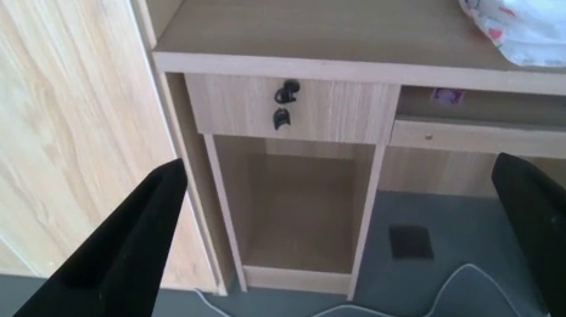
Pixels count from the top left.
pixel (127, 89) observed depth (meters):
0.539
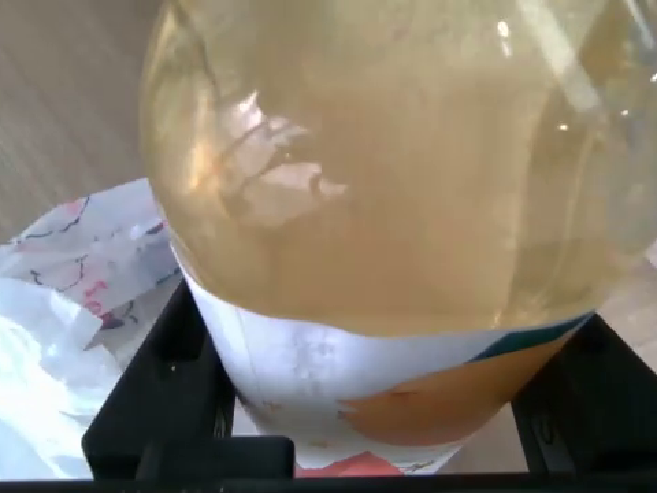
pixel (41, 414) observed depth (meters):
0.246
